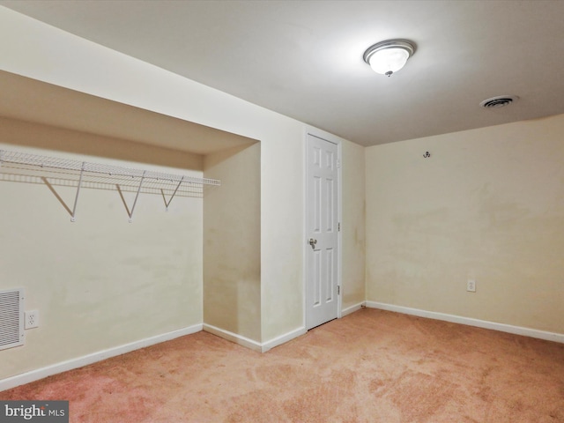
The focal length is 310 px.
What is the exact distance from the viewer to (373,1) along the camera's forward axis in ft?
4.80

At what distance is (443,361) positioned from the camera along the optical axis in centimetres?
257

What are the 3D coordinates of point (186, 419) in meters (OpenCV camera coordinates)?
(-0.55, 1.21, 1.81)

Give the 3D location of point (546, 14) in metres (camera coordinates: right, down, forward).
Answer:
(1.31, -0.97, 1.54)

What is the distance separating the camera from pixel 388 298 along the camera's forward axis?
4.10 metres

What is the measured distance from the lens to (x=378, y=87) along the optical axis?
7.89ft

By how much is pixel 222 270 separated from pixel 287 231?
77 cm

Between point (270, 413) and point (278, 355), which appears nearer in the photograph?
point (270, 413)

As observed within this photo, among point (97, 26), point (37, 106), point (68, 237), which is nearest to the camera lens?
point (97, 26)

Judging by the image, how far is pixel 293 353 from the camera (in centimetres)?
272

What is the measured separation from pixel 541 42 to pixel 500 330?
9.20 feet

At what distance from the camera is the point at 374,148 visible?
427 centimetres

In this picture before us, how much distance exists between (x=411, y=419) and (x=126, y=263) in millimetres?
2445

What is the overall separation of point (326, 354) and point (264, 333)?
566 mm

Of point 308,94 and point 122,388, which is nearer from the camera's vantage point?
point 122,388

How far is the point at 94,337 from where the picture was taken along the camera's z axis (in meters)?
2.54

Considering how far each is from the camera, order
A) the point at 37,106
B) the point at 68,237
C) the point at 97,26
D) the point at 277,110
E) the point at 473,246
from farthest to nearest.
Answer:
the point at 473,246, the point at 277,110, the point at 68,237, the point at 37,106, the point at 97,26

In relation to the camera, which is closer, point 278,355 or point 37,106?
point 37,106

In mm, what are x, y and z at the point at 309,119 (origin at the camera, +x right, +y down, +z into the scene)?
(282, -934, 3172)

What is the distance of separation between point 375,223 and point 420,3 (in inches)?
121

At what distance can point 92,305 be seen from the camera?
2.54m

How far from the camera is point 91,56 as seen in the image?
1.78m

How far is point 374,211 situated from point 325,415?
2879 millimetres
